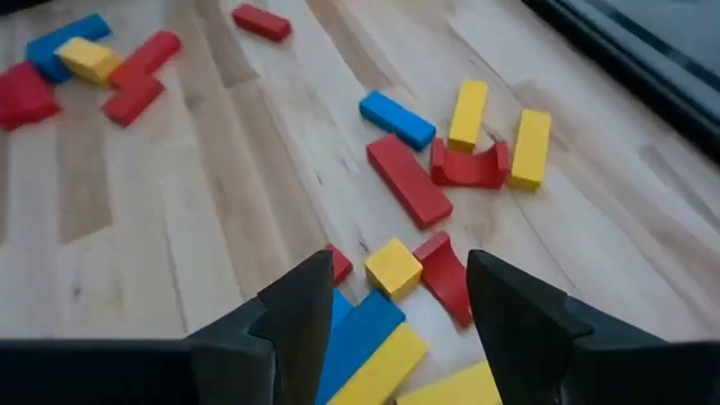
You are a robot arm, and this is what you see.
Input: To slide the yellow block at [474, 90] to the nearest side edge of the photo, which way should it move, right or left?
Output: Right
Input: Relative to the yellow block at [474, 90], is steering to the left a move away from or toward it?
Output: Away from
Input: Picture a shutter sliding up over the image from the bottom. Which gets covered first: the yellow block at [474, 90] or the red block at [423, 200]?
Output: The red block
